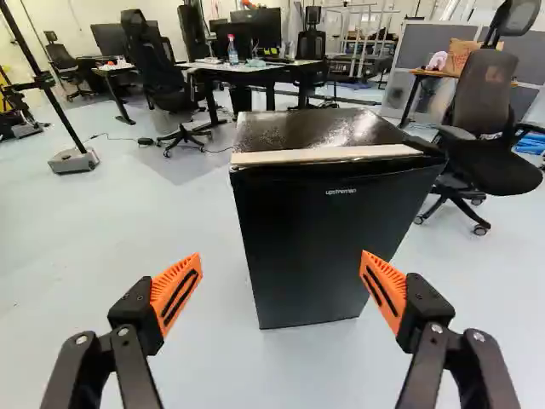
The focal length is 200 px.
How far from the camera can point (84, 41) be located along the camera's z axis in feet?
13.27

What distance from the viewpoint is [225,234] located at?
132.4 centimetres

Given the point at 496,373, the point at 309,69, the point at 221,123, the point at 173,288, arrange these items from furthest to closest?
the point at 221,123 > the point at 309,69 > the point at 173,288 > the point at 496,373

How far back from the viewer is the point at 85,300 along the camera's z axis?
1.00m

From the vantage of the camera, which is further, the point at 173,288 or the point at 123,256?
the point at 123,256

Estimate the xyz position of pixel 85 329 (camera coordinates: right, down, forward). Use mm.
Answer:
(-876, 524, 891)

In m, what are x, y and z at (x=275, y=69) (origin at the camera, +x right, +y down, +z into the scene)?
(-0.043, -1.270, 1.792)

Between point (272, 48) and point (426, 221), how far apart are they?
2157mm

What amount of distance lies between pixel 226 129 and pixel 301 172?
2800 mm

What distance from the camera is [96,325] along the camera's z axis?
90.4cm

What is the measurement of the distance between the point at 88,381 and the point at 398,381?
1.00 metres

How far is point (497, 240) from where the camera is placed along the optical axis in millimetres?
1258

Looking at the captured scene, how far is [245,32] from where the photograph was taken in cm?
190.6

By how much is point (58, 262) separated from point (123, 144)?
6.248 ft

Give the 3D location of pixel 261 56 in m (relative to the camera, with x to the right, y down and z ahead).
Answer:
(-0.192, -1.617, 2.092)

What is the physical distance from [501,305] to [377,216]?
1.03 meters

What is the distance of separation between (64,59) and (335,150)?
264.66 inches

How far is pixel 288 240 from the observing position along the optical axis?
20.92 inches

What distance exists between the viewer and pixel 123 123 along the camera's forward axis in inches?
127.15

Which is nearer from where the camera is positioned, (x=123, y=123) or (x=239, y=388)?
(x=239, y=388)

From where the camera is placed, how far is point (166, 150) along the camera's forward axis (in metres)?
2.18

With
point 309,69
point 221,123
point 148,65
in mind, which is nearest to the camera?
point 148,65

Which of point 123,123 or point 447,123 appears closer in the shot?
point 447,123
